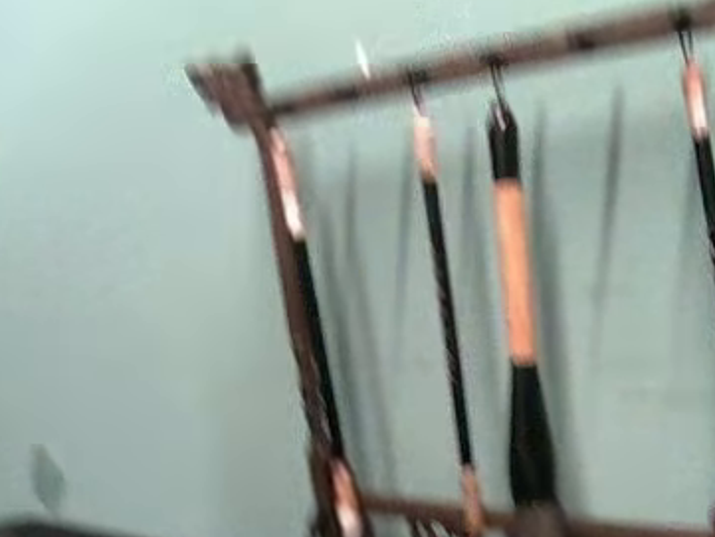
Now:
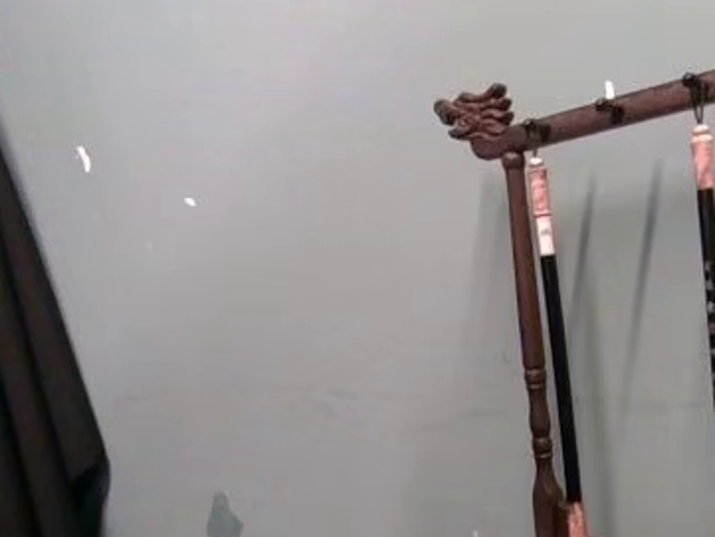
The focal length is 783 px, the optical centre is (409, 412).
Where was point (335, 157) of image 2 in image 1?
[115, 111]
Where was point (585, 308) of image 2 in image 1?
[357, 273]
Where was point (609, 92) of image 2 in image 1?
[362, 61]
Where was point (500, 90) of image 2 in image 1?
[250, 67]
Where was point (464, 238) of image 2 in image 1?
[244, 201]
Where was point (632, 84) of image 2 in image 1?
[384, 57]
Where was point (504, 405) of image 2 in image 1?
[293, 363]
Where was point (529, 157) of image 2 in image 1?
[276, 138]
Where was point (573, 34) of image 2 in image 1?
[328, 2]
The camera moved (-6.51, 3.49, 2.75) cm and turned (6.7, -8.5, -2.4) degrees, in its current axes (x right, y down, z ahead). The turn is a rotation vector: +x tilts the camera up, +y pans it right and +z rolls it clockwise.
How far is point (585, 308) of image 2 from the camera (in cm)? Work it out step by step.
Same point in image 1: (357, 273)
Lens distortion: small
Corrected for the turn = (357, 273) rotated by (-6.7, 8.5, 2.4) degrees = (477, 366)
Shift in x = 477 - 585 = -108 px
Pixels from centre = 477 - 409 = 68 px
Depth = (focal length * move right - pixels from centre * move ahead) / shift = (783 * (-6.51) - 68 * 2.75) / (-108) = (-5097.33 - 187) / (-108) = -5284.33 / (-108) = 48.9 cm
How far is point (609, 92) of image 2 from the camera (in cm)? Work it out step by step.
Same point in image 1: (362, 61)
Lens distortion: small
Corrected for the turn = (362, 61) rotated by (-6.7, 8.5, 2.4) degrees = (490, 166)
Shift in x = 490 - 609 = -119 px
Pixels from centre = 490 - 409 = 81 px
Depth = (focal length * move right - pixels from centre * move ahead) / shift = (783 * (-6.51) - 81 * 2.75) / (-119) = (-5097.33 - 222.75) / (-119) = -5320.08 / (-119) = 44.7 cm
